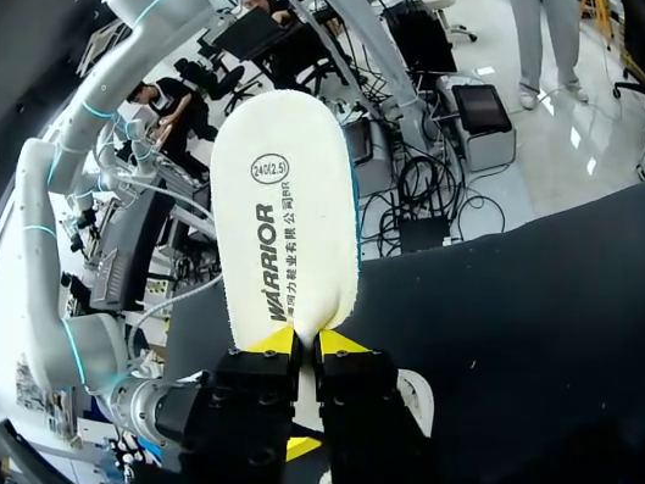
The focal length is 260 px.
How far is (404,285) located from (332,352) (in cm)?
21.9

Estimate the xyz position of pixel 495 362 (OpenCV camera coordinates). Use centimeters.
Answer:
(17.7, 12.3, 19.7)

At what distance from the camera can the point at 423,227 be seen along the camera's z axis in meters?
0.970

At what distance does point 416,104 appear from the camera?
2.857 ft

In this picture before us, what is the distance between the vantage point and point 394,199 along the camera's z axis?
108.5cm

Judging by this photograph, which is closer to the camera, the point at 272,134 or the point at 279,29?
the point at 272,134

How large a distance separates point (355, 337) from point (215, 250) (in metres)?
1.699

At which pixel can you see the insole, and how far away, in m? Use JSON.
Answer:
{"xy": [288, 228], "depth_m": 0.100}

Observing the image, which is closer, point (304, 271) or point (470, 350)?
point (304, 271)

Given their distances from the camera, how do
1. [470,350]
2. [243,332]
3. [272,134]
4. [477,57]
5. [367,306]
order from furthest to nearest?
[477,57] → [367,306] → [470,350] → [243,332] → [272,134]

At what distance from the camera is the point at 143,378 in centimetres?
24.1

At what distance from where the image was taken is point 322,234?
10.0cm

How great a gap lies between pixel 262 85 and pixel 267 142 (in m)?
3.673

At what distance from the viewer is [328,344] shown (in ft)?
0.317

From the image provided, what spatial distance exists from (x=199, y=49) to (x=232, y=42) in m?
4.677

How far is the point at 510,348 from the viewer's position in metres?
0.194

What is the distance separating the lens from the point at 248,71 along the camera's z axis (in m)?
3.339

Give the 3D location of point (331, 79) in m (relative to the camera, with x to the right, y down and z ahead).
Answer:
(0.097, -1.487, 2.034)
